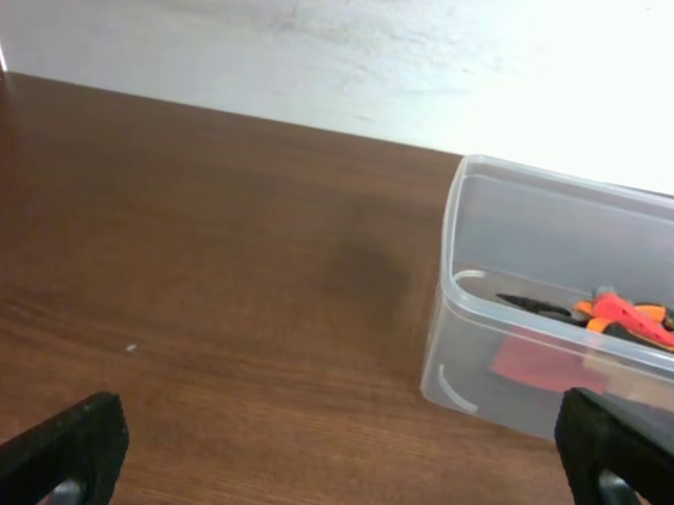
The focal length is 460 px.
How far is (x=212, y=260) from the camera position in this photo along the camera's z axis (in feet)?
1.241

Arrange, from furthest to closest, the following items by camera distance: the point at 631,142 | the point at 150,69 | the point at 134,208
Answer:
the point at 150,69, the point at 631,142, the point at 134,208

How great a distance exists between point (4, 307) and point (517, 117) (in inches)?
22.27

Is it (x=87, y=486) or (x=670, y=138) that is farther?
(x=670, y=138)

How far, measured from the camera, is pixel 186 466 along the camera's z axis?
0.239 meters

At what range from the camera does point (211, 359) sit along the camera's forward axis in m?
0.296

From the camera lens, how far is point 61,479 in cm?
7.4

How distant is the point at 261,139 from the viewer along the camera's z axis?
0.582 meters

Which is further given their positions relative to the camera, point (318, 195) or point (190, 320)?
point (318, 195)

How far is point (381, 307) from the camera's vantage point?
1.155 ft

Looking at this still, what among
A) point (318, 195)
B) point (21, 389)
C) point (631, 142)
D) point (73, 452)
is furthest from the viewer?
point (631, 142)

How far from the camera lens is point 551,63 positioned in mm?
531

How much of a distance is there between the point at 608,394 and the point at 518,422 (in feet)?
0.204

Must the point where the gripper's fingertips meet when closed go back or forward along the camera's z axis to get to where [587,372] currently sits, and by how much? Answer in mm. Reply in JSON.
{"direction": "forward", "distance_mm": 124}

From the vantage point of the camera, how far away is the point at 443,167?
0.570 meters

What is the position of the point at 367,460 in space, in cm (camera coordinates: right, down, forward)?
(1.7, 11.6, 25.2)

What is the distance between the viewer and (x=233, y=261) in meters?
0.379

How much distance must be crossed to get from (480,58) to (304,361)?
0.435 meters

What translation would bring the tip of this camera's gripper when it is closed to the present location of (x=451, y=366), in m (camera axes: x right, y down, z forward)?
(0.062, 0.029, 0.154)

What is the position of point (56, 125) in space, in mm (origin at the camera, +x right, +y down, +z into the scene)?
(-336, -152, 550)

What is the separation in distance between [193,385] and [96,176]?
0.292 metres

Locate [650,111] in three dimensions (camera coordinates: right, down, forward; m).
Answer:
(0.379, -0.171, 0.538)

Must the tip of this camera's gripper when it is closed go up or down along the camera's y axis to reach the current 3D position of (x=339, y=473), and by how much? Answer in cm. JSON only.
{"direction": "down", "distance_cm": 8.5}

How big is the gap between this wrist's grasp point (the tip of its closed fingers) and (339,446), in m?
0.178

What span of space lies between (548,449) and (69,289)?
1.115 ft

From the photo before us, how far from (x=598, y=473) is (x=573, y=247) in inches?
13.23

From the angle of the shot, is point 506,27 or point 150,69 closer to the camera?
point 506,27
